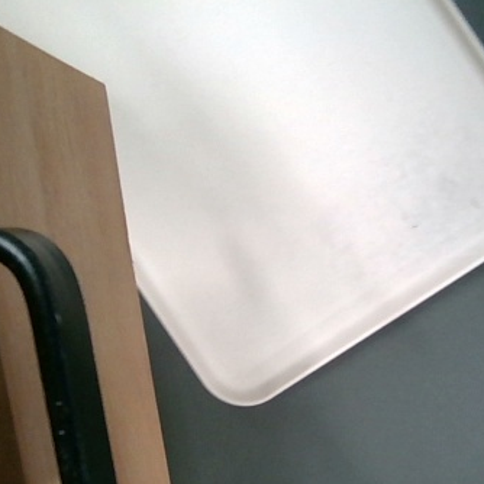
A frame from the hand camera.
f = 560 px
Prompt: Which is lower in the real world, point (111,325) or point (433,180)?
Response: Point (433,180)

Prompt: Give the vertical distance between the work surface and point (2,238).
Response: 263 mm

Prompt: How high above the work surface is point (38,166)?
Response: 212 mm

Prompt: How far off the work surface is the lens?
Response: 372 mm

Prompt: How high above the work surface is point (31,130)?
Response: 212 mm

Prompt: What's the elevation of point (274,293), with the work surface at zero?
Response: 0 mm

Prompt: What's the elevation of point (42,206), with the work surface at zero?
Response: 215 mm

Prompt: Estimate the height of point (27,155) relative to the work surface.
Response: 216 mm

